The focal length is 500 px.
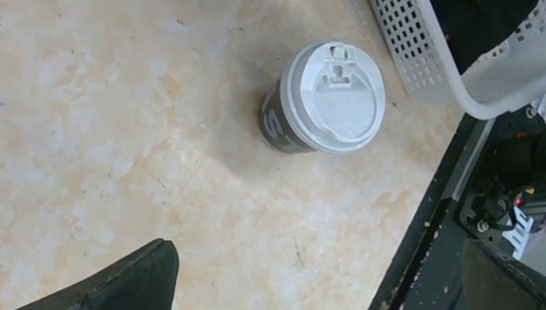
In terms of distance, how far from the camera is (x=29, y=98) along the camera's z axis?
392 millimetres

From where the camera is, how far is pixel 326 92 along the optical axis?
38.1 cm

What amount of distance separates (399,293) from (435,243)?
0.070 m

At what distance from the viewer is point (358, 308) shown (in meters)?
0.481

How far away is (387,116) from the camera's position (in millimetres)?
532

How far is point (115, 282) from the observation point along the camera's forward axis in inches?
4.31

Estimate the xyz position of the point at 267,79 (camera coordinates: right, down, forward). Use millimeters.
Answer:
(-4, -70, 478)

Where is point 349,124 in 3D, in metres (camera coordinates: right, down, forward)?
(0.059, -0.023, 0.385)

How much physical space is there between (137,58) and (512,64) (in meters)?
0.429

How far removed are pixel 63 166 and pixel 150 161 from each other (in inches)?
2.54

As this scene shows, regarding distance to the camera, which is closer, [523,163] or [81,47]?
[81,47]

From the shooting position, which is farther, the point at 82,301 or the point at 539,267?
the point at 539,267

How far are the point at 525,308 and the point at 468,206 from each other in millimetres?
481

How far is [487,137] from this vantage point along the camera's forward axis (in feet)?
1.905

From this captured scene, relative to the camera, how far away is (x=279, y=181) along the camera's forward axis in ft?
1.534

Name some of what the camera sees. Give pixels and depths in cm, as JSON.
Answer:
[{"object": "coffee", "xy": [336, 99], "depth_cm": 38.4}]

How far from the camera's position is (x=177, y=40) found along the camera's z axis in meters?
0.448

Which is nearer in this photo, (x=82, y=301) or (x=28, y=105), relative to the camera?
(x=82, y=301)
